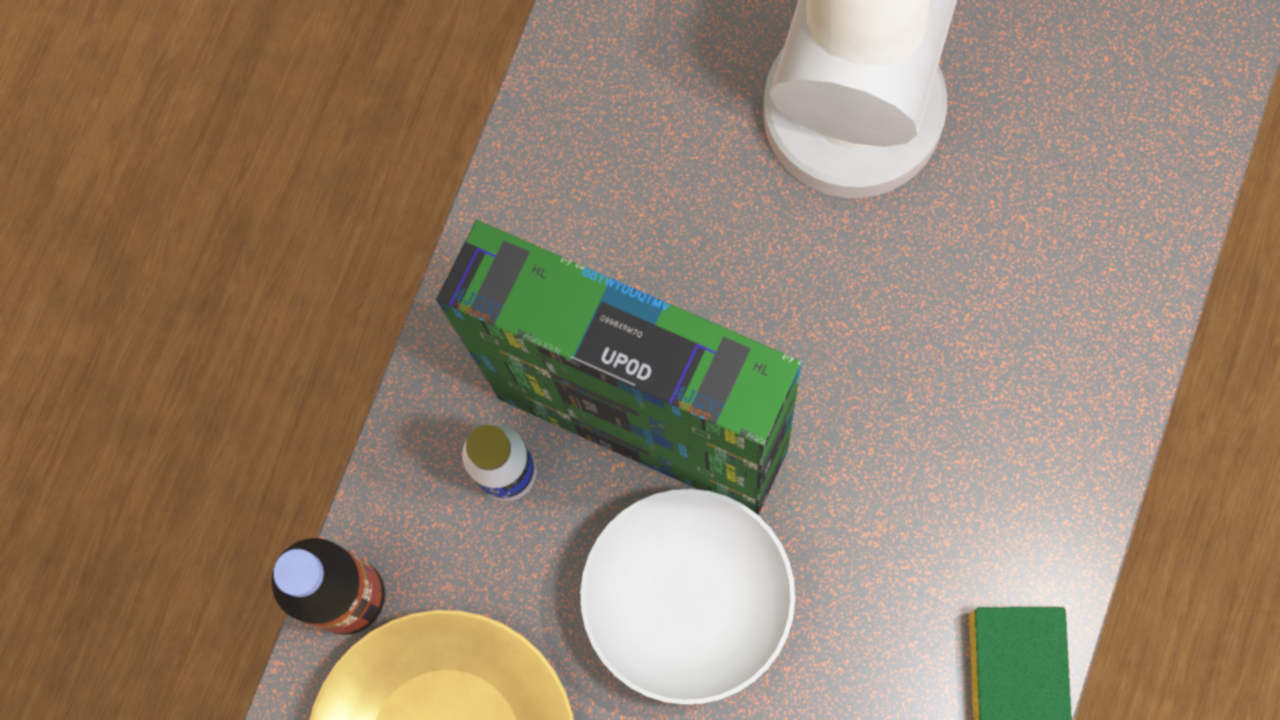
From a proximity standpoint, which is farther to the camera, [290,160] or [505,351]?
[290,160]

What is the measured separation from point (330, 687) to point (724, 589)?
0.961 ft

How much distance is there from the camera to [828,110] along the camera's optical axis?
126.0 cm

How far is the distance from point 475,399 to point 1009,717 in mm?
453

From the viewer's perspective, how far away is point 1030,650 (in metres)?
1.277

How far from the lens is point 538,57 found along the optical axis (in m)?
1.437

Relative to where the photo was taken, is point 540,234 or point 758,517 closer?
point 758,517

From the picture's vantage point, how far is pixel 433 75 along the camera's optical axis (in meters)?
2.441

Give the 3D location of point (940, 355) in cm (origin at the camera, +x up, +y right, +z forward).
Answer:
(0.3, 22.5, 136.6)

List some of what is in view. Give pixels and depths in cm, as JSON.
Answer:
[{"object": "bottle", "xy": [499, 462], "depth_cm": 125.6}, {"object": "bowl", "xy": [687, 596], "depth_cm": 133.2}]

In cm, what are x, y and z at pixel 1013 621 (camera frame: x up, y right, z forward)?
(-18.4, 26.3, 128.2)

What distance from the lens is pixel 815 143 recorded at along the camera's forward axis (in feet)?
4.501

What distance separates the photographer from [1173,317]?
136.3cm

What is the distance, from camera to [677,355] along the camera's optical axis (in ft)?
3.520

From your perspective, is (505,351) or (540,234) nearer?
(505,351)

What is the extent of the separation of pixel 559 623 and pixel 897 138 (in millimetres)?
426

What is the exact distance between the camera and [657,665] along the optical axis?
1312 mm

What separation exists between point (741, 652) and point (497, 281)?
1.226 feet
